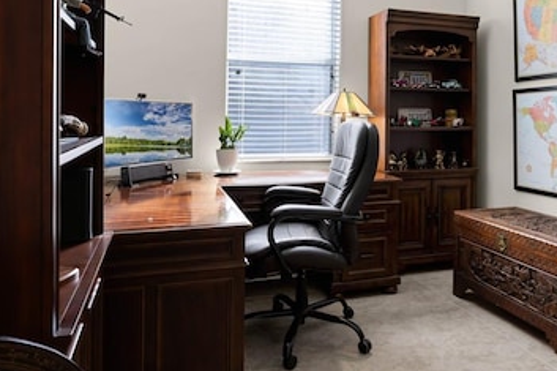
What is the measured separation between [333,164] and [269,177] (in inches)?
25.3

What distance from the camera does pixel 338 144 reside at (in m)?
3.10

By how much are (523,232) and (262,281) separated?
77.8 inches

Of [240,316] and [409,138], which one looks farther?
[409,138]

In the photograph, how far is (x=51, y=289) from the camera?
1.09 m

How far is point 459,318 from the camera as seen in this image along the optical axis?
3169 millimetres

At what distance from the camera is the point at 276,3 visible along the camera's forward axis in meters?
3.96

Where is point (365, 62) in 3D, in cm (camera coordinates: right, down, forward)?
(75, -106, 415)

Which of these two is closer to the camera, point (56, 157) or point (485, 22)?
point (56, 157)

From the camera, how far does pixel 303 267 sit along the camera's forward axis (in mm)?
2629

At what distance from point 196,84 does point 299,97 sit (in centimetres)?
84

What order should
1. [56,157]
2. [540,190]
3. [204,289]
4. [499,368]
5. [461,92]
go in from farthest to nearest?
[461,92] → [540,190] → [499,368] → [204,289] → [56,157]

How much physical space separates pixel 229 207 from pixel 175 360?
2.26 ft

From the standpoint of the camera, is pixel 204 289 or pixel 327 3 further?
pixel 327 3

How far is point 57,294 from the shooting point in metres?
1.14

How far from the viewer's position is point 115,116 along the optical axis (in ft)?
11.2

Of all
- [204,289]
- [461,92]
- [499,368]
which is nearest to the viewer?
[204,289]

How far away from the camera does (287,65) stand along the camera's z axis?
13.3 ft

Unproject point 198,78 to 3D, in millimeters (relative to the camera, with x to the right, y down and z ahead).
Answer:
(-603, -832, 3864)

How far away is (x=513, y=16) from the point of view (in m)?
3.70

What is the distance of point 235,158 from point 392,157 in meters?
1.26

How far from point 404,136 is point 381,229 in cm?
104

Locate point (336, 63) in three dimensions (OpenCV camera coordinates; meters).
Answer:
(0.50, -1.04, 4.13)
